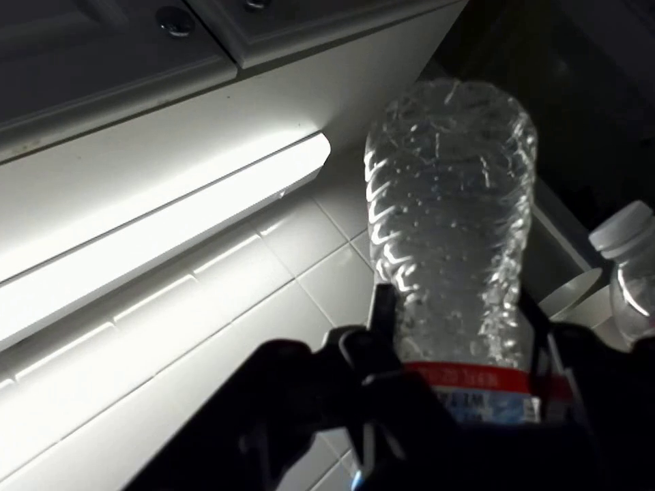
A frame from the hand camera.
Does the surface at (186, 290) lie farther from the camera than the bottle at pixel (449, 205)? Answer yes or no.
Yes.
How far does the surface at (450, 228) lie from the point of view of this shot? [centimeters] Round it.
14 centimeters from the camera.
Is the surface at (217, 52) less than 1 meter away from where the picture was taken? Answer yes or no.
Yes.
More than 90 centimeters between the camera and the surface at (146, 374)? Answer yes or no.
No.
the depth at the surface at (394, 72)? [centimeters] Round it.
It's about 83 centimeters away.
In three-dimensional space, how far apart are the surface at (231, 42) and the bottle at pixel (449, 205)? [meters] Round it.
About 0.41 meters apart.
